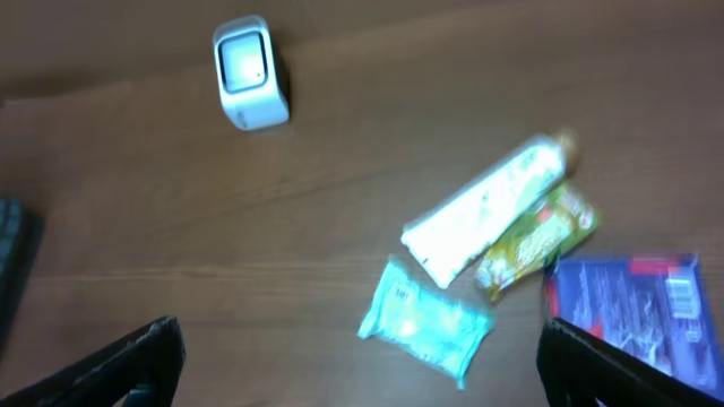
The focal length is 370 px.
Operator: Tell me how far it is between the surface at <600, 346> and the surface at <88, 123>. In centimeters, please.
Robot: Approximately 84.4 centimeters
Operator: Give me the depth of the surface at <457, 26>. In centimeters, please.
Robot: Approximately 54.5 centimeters
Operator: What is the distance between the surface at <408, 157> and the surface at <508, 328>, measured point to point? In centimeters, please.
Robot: Approximately 23.7 centimeters
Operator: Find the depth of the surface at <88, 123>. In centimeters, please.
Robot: Approximately 68.4 centimeters
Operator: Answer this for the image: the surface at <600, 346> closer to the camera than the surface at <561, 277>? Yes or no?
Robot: Yes
